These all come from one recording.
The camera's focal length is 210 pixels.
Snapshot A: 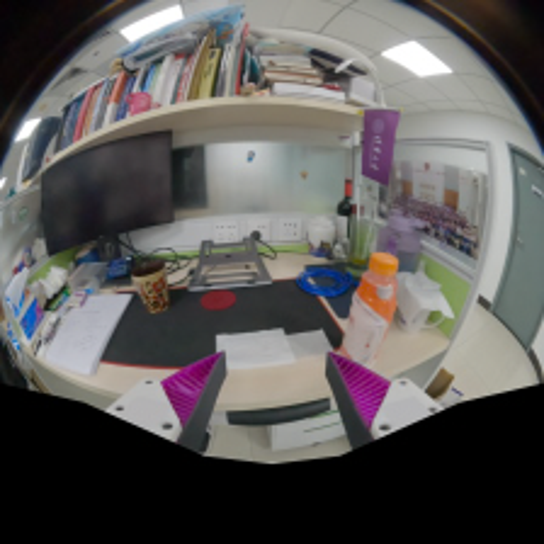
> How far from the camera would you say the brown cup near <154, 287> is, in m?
0.409 m.
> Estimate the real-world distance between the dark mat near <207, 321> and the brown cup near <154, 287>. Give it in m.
0.140 m.
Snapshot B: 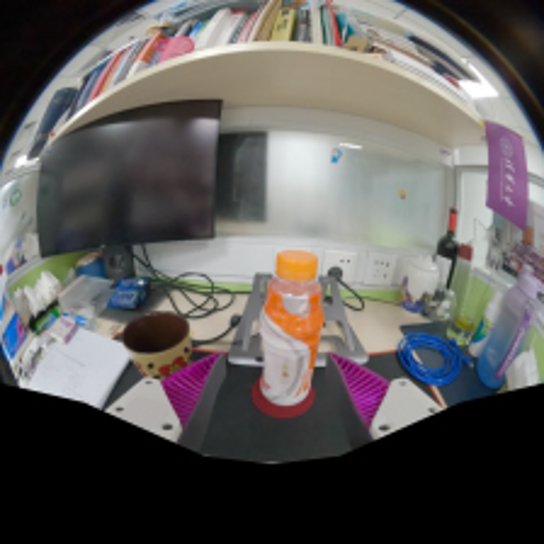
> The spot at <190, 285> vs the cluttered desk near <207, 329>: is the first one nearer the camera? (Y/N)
N.
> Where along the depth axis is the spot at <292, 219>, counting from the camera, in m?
0.492 m.
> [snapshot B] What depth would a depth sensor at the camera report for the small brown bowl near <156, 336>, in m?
0.251 m.
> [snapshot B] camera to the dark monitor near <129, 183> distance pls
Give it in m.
0.347 m.
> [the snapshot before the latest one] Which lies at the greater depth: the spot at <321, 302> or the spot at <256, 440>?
The spot at <256, 440>.
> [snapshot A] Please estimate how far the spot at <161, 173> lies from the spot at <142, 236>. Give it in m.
0.257 m.
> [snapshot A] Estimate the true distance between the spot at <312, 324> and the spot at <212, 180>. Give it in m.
0.567 m.
